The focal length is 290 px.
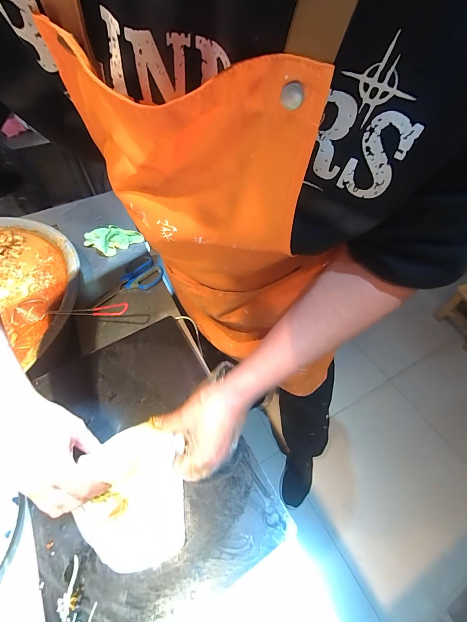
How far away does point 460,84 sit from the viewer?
15.2 cm

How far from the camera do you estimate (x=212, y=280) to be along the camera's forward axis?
0.43m

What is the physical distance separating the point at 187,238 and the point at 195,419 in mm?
216

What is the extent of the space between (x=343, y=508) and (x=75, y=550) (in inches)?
40.10

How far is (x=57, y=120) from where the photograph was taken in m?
0.26

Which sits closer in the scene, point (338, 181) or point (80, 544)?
point (338, 181)

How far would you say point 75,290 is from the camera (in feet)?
1.95

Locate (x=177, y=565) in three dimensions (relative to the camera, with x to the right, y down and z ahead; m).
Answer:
(-0.069, 0.309, 0.370)

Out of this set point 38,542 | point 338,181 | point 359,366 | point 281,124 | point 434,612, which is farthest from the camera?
point 359,366

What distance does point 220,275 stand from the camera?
414 millimetres

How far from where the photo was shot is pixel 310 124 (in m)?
0.18

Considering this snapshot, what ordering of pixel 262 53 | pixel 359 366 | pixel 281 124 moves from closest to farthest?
pixel 262 53
pixel 281 124
pixel 359 366

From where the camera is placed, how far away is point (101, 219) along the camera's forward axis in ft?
2.74

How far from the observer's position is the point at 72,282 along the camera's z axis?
60.3 cm

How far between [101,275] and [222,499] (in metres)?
0.54

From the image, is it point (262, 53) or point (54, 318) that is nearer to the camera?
point (262, 53)

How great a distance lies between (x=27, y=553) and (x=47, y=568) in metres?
0.06

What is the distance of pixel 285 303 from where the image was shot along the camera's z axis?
499 mm

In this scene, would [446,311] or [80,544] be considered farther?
[446,311]

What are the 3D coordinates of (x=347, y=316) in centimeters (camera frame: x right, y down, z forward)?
(13.4, 0.4, 34.2)

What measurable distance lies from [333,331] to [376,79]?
0.799 feet

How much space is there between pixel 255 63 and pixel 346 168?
94mm

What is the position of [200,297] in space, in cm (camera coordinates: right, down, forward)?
(-5.7, -2.6, 49.8)
